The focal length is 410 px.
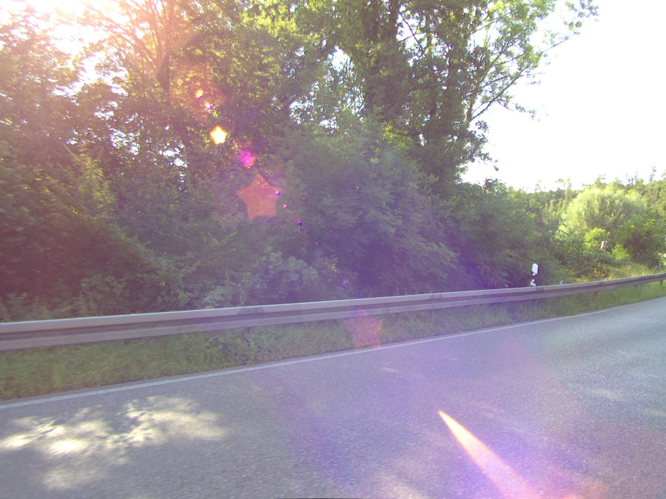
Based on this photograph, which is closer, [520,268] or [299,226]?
[299,226]

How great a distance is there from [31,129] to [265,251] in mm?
7079

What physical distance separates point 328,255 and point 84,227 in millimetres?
5171

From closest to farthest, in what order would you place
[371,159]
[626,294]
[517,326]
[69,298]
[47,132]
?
1. [69,298]
2. [517,326]
3. [371,159]
4. [47,132]
5. [626,294]

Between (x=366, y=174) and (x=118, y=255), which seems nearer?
(x=118, y=255)

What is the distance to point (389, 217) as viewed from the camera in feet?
35.6

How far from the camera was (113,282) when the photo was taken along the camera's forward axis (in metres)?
7.28

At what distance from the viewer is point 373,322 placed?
7.68 m

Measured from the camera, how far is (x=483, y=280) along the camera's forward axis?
34.6 ft

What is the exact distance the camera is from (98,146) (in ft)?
42.9

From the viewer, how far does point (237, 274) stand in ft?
28.0

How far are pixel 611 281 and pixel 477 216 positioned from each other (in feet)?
22.9

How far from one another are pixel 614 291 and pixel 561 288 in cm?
408

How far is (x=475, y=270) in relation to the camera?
430 inches

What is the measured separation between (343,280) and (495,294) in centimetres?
412

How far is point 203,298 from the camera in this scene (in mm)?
7197

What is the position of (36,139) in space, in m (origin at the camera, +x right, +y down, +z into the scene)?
(-7.49, -2.66, 10.18)

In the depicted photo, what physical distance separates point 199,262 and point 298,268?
6.63 ft

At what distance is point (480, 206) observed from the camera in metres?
11.6

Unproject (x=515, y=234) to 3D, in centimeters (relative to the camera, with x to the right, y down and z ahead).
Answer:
(510, -39, 1162)

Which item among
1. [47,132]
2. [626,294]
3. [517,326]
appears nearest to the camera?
[517,326]

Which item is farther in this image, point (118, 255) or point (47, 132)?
point (47, 132)

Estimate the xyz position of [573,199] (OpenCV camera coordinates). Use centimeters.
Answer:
(3300, -661, 5704)
